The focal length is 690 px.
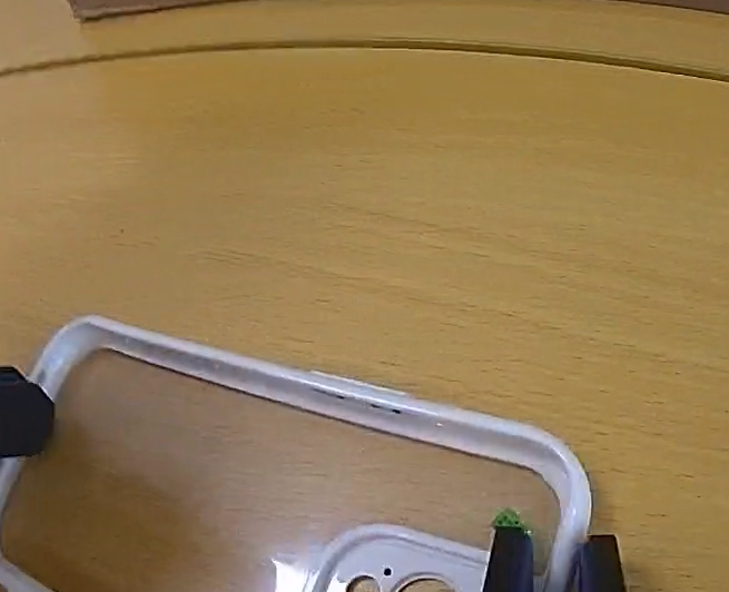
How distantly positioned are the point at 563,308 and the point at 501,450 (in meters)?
0.04

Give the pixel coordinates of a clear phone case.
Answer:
[285,456]

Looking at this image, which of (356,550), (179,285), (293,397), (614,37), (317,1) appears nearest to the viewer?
(356,550)

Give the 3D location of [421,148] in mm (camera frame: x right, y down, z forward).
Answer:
(16, -44, 205)

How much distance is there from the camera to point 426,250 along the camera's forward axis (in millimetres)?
180

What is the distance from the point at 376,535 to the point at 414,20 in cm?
19.1

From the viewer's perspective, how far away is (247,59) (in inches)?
10.39

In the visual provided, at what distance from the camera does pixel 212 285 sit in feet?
0.63

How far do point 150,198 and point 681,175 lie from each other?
6.62 inches

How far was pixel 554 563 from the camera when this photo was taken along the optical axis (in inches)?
4.78

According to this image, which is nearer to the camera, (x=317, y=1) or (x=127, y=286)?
(x=127, y=286)

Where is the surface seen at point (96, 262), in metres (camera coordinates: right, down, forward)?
(-0.090, -0.013, 0.215)

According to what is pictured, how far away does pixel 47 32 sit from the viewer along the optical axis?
1.157 ft

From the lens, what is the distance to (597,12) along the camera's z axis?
229 millimetres

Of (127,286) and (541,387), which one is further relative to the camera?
(127,286)

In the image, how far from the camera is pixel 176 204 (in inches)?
8.63

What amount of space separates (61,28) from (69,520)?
0.29 metres

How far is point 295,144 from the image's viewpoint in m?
0.22
